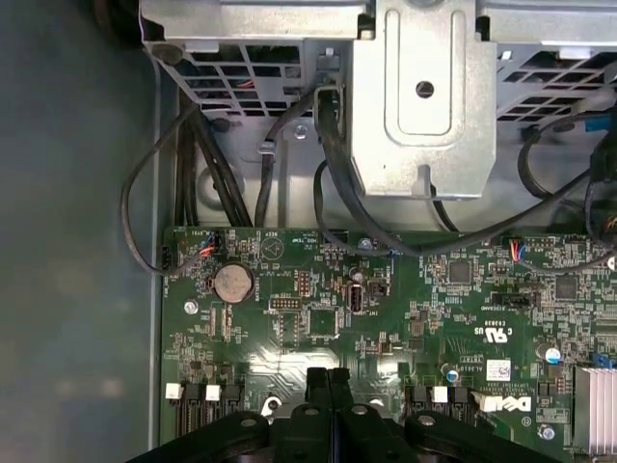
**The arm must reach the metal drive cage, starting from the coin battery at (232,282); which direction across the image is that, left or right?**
right

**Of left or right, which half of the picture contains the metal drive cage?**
right

